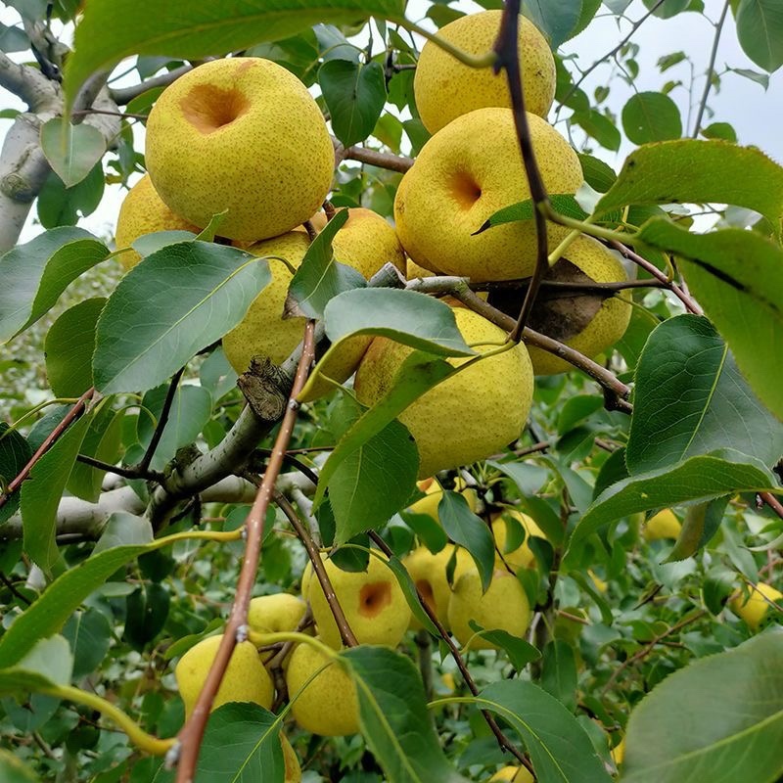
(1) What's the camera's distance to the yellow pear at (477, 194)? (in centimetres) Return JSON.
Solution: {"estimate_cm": 59.9}
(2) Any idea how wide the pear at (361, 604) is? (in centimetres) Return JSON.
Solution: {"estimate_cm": 6.8}
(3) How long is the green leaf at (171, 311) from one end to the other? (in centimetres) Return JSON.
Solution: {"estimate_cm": 8.4}
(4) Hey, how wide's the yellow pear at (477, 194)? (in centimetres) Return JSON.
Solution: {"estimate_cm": 7.6}
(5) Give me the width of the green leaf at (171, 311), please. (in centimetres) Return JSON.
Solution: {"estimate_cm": 4.5}
